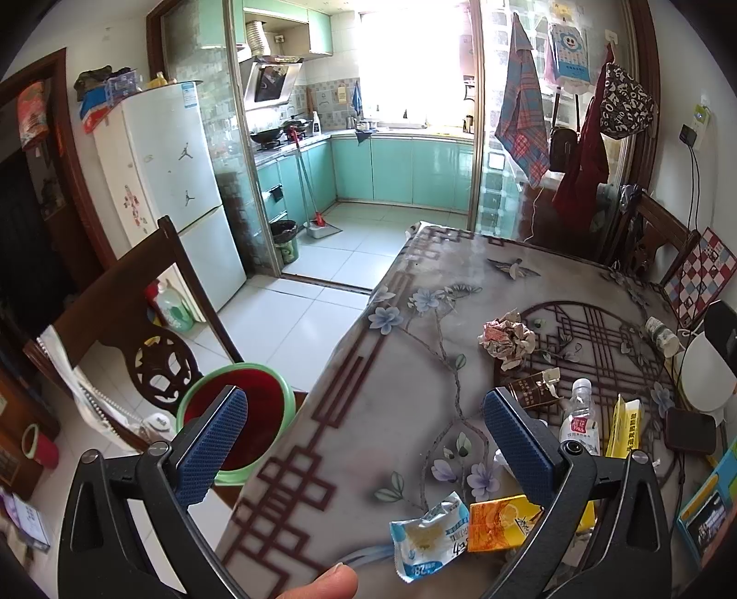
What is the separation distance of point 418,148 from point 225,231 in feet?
5.944

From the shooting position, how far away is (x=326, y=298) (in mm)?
1719

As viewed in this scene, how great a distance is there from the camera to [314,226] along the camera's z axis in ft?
7.704

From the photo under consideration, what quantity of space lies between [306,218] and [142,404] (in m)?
1.915

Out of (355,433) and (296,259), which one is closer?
(355,433)

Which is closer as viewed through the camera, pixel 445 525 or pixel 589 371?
pixel 445 525

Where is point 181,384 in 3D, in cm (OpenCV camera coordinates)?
(-41.2, 18.4, 52.6)

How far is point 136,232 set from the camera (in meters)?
1.264

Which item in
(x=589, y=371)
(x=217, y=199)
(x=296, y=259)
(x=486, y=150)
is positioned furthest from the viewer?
(x=296, y=259)

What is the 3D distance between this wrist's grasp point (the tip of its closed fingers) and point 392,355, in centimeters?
30.6

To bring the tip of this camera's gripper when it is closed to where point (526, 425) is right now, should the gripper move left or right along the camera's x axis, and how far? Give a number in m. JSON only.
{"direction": "right", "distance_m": 0.056}

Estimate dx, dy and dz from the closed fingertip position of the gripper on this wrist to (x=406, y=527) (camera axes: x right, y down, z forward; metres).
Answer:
(0.047, 0.205, 0.099)

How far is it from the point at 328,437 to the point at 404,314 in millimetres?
252

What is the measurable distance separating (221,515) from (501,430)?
3.835 feet

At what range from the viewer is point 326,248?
2183mm

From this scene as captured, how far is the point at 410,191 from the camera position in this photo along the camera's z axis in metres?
2.599

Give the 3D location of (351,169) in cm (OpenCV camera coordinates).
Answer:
(-12.2, -135.0, 264.0)

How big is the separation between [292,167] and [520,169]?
1.743 m

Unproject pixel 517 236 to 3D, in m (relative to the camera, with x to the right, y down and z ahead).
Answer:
(0.719, -0.312, 1.159)

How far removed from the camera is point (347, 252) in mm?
2118

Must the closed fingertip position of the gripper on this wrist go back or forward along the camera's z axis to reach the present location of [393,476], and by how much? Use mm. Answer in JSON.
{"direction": "forward", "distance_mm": 157}

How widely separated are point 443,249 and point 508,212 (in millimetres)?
702

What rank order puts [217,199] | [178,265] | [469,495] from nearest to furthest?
1. [469,495]
2. [178,265]
3. [217,199]

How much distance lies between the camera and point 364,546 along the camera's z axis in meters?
0.223

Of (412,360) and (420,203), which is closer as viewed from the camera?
(412,360)

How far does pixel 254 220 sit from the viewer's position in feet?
5.657

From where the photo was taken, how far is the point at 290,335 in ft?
4.952
